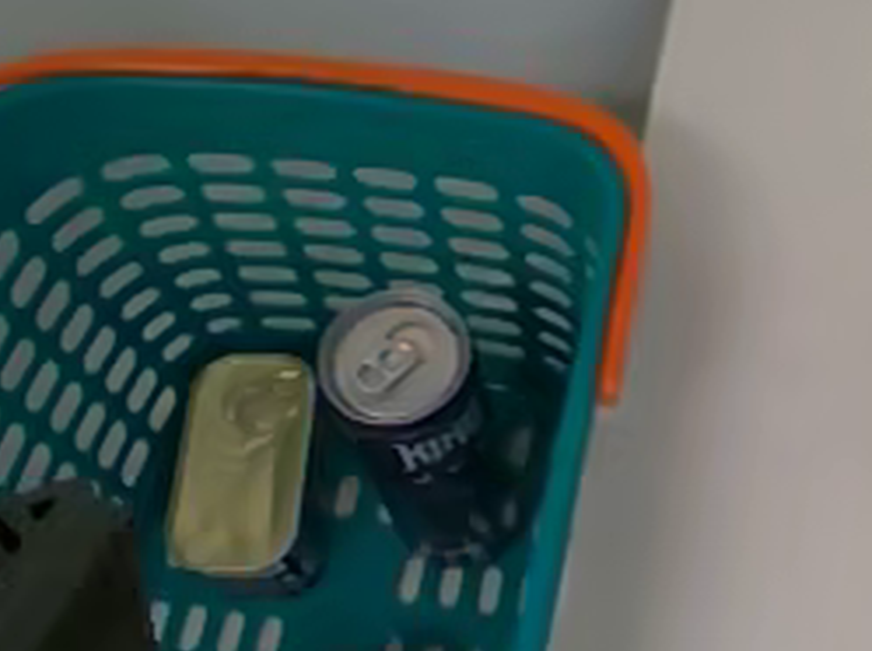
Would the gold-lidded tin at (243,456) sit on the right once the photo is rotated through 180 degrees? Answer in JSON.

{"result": "yes"}

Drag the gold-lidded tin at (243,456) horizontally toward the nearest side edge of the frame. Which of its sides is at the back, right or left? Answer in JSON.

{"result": "right"}

